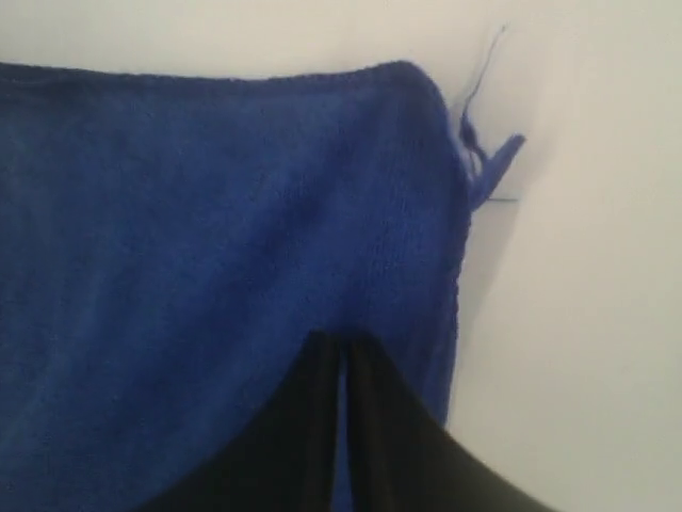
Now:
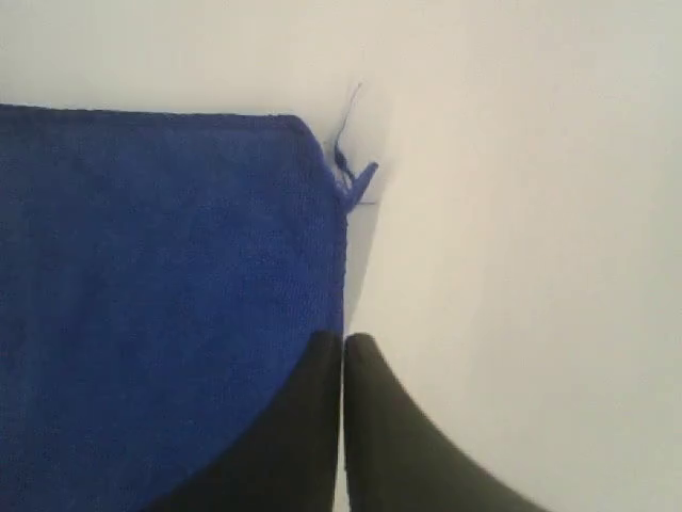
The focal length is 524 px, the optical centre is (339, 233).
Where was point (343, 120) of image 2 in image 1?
[477, 78]
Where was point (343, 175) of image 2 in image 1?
[471, 154]
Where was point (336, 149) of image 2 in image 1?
[463, 119]
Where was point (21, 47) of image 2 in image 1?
out of view
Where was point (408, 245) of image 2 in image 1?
[563, 263]
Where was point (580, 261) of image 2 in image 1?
out of view
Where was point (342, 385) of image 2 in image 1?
on the gripper
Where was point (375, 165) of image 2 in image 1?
[520, 140]
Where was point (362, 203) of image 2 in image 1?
[497, 199]
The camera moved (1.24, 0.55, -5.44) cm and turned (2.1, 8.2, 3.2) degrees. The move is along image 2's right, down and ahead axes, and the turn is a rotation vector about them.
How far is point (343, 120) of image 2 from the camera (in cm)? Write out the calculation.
In image 1: (477, 78)
Lens distortion: small
Without the rotation = (477, 78) rotated by (-2.1, -8.2, -3.2) degrees = (390, 97)
Parallax in x = 390 − 343 = 47 px
Pixels from centre = 390 − 339 = 51 px
Depth = (focal length × move right − pixels from centre × move ahead) ÷ parallax = (524 × 1.24 − 51 × (-5.44)) ÷ 47 = (649.76 − (-277.44)) ÷ 47 = 927.2 ÷ 47 = 19.7 cm
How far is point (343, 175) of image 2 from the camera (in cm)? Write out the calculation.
In image 1: (471, 154)
Lens distortion: small
Without the rotation = (471, 154) rotated by (-2.1, -8.2, -3.2) degrees = (389, 170)
Parallax in x = 389 − 343 = 46 px
Pixels from centre = 389 − 339 = 50 px
Depth = (focal length × move right − pixels from centre × move ahead) ÷ parallax = (524 × 1.24 − 50 × (-5.44)) ÷ 46 = (649.76 − (-272)) ÷ 46 = 921.76 ÷ 46 = 20.0 cm
